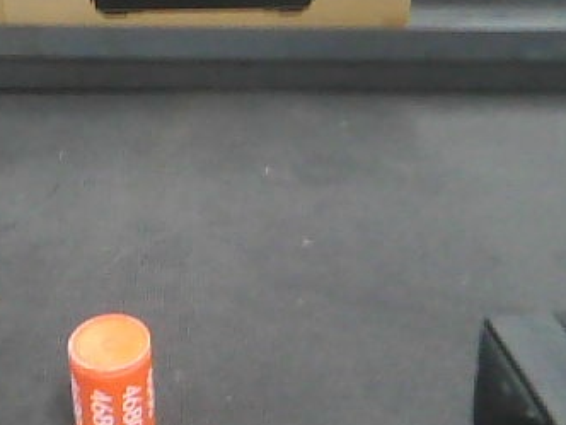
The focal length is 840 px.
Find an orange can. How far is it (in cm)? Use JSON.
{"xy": [111, 343], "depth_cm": 46.6}
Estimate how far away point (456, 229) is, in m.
0.700
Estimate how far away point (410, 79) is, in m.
0.921
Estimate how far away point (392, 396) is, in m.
0.538
